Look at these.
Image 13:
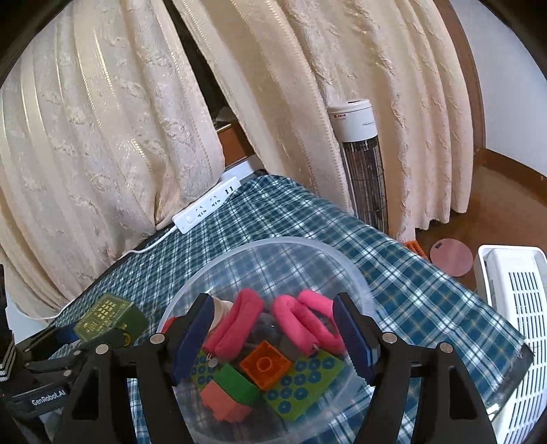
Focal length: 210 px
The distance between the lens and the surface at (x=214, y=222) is 0.44 m.
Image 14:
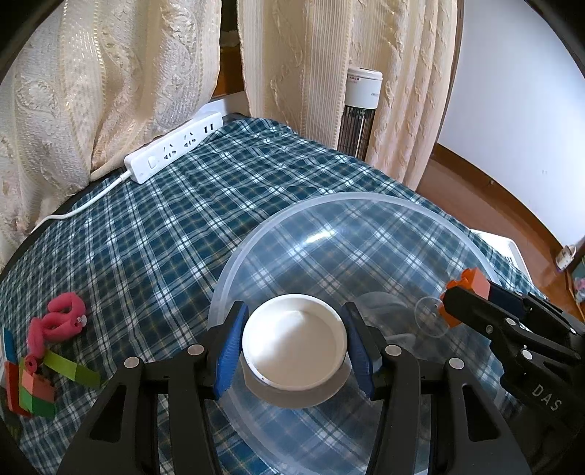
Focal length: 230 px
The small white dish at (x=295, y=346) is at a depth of 0.10 m.
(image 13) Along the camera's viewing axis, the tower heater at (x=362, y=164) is 0.52 m out.
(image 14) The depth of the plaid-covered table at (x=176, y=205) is 0.23 m.
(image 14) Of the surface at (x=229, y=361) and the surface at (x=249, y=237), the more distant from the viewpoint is the surface at (x=249, y=237).
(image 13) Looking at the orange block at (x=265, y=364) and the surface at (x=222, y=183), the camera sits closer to the orange block at (x=265, y=364).
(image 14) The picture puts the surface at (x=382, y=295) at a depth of 0.17 m.
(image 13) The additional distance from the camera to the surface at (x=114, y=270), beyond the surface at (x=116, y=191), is 0.12 m.
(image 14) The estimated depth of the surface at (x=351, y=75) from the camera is 0.38 m.
